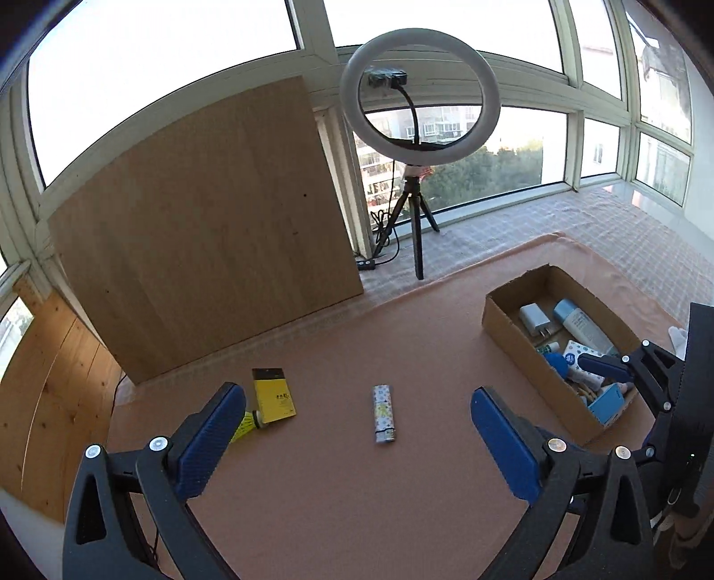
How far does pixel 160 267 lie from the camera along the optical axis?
1.227 ft

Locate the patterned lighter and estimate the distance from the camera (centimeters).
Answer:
(384, 414), 32.3 centimeters

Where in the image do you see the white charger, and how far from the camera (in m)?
[534,318], 0.354 m

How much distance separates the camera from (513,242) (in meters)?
0.559

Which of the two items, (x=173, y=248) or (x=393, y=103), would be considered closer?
(x=173, y=248)

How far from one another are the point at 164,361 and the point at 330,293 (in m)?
0.369

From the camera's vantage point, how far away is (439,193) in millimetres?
654

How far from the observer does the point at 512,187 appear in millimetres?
718

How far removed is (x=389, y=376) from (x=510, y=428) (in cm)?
30.7

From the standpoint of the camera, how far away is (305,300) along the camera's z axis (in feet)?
1.609

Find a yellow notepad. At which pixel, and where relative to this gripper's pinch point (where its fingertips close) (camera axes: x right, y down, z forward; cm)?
(272,395), offset (-12.3, 9.7, 23.6)

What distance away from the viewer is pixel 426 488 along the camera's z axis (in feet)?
0.821

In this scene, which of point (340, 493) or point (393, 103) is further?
point (393, 103)

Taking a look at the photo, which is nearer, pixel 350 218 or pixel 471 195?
pixel 350 218

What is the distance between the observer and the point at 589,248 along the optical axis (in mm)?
476

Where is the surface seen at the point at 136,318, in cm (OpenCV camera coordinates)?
(-41.5, 2.7, 38.9)

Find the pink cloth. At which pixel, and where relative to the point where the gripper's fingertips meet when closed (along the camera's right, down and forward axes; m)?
(339,500), offset (-0.021, 0.191, 0.126)

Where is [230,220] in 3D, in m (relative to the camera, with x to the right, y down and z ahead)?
(-0.202, -0.133, 0.387)

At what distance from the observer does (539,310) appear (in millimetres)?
364

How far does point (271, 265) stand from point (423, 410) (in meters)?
0.326

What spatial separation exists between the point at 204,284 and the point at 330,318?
23.2cm
